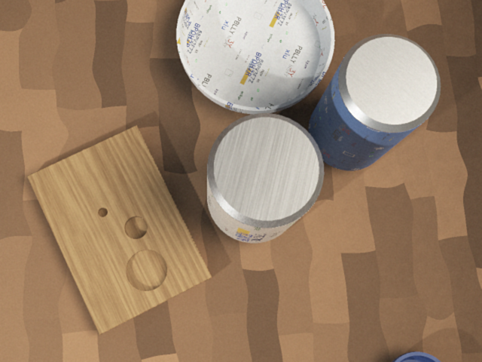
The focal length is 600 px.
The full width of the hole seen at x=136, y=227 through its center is 2 cm.
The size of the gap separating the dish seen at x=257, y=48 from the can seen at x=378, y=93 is 1 cm.
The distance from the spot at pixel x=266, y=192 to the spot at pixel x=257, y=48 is 17 cm.
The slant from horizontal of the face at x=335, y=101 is 90 deg.
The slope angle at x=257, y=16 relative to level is 0 deg.
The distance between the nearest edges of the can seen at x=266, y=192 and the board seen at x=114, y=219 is 2 cm.
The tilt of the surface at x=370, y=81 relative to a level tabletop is 0 deg.
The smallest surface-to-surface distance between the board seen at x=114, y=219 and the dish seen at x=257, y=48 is 6 cm.
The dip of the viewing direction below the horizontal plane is 78 deg.
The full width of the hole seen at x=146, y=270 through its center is 3 cm.
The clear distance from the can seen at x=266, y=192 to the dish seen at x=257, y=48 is 3 cm.
